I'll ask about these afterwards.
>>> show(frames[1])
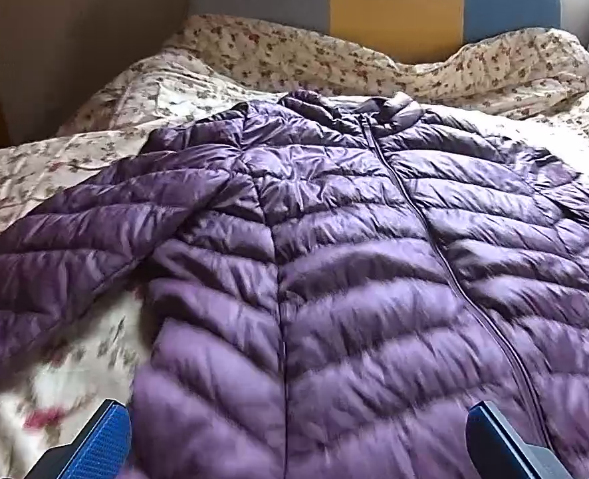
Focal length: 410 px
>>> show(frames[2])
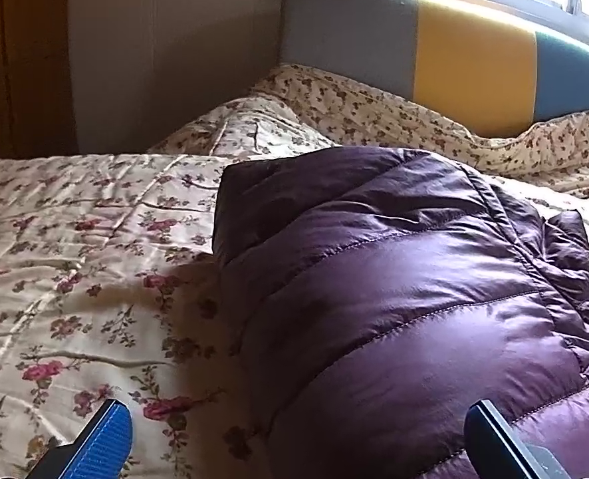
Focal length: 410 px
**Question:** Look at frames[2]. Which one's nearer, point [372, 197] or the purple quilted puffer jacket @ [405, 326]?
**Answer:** purple quilted puffer jacket @ [405, 326]

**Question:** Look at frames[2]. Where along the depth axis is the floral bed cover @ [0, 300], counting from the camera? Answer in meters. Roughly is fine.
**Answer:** 0.31

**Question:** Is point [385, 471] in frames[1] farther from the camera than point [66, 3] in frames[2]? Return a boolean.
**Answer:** False

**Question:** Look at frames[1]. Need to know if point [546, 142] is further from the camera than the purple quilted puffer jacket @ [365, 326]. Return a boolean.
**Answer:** True

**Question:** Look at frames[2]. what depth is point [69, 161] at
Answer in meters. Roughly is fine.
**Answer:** 0.59

